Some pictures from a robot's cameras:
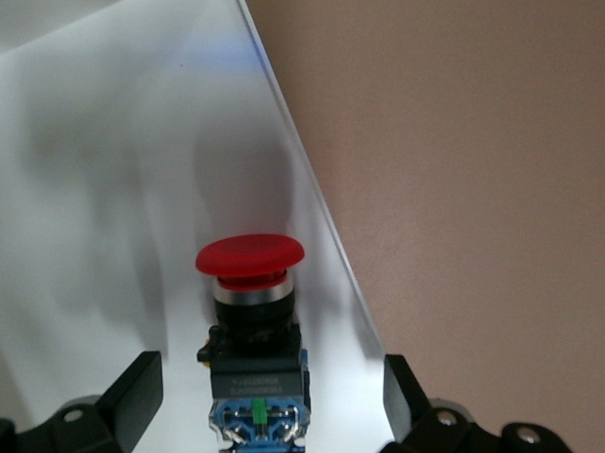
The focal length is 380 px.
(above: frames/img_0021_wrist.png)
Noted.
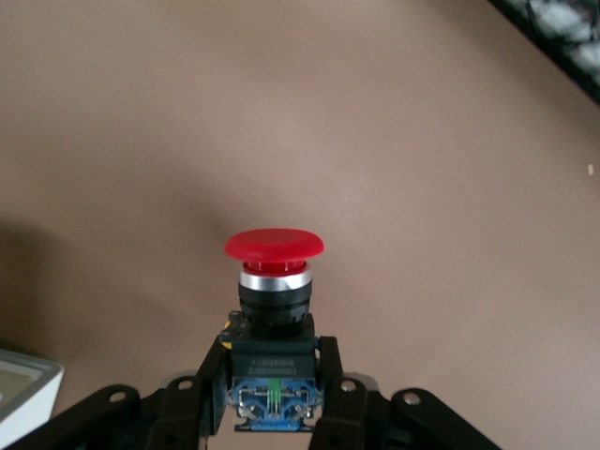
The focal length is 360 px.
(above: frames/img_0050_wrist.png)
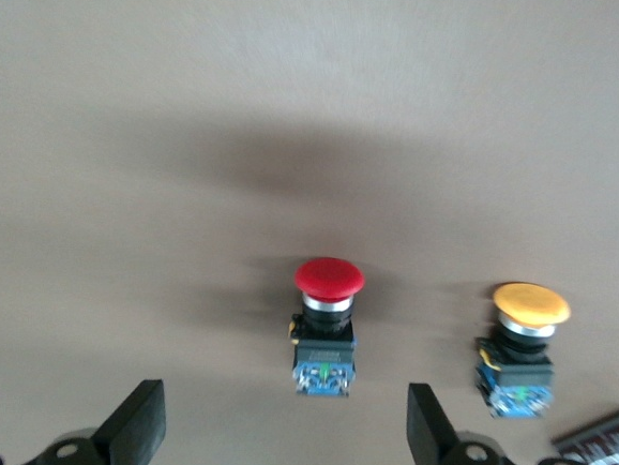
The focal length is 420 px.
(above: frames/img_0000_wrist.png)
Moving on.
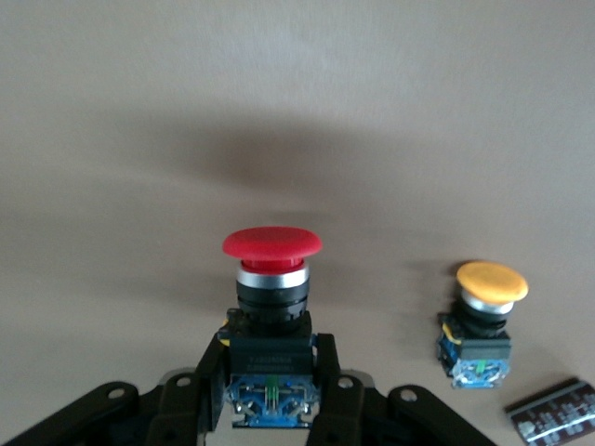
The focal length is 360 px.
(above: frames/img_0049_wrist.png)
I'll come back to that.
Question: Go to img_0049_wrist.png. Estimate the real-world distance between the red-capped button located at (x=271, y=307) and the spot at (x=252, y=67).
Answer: about 13 cm

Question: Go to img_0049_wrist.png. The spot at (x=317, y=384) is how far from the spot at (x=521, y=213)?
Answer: about 17 cm

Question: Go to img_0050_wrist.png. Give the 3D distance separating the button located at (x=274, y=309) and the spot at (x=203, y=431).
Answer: about 5 cm

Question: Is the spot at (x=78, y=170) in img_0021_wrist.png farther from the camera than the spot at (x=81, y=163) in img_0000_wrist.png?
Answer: no

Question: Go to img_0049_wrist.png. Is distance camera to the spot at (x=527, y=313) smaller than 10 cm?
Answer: no

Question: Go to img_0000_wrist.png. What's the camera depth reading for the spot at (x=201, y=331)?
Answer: about 27 cm

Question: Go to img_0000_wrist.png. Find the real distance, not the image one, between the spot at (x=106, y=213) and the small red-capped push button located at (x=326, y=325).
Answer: about 14 cm

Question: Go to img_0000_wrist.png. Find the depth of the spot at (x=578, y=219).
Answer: about 24 cm

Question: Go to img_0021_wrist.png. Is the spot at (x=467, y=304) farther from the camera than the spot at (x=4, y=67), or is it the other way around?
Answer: the spot at (x=467, y=304)

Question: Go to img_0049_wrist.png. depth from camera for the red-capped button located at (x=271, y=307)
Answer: about 14 cm

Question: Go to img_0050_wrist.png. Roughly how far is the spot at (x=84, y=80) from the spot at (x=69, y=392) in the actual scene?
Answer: about 34 cm

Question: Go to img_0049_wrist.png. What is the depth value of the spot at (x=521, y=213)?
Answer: about 22 cm

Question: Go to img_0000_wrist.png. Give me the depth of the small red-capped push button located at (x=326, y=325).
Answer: about 23 cm

